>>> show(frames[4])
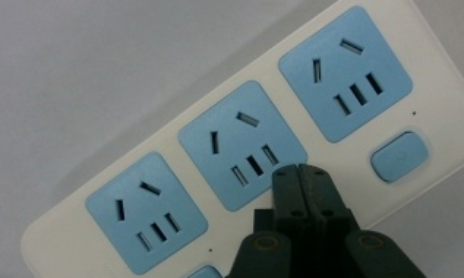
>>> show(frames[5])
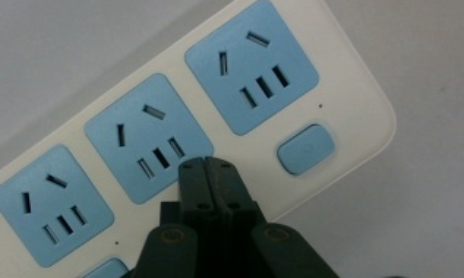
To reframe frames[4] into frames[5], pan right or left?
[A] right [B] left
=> A
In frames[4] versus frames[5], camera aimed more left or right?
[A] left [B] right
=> A
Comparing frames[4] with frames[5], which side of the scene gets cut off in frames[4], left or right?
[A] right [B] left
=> A
